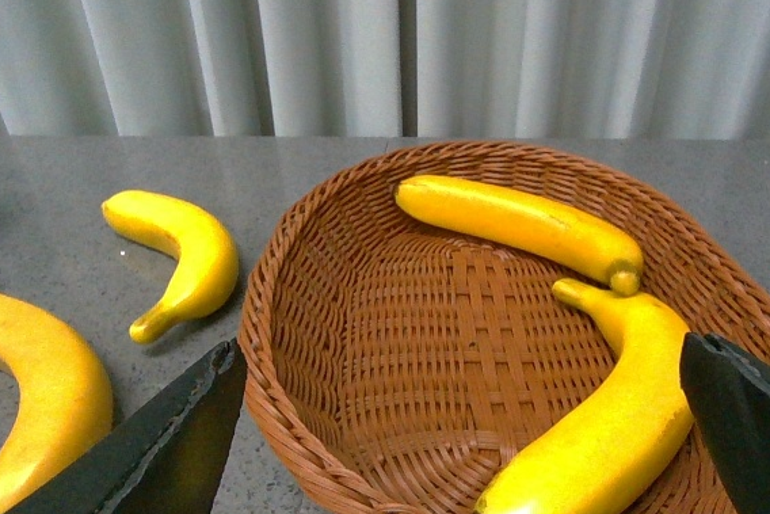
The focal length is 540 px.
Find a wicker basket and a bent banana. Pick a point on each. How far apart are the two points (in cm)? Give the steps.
Wicker basket: at (412, 350), depth ~ 31.1 cm
Bent banana: at (540, 225), depth ~ 36.6 cm
Gap across the image ~ 11.3 cm
Depth gap = 36.6 - 31.1 = 5.5 cm
Distance = sqrt(gap across the image**2 + depth gap**2) = sqrt(11.3**2 + 5.5**2) = 12.6 cm
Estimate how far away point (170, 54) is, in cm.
63.7
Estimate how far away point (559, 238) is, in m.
0.356
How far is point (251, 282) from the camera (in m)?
0.281
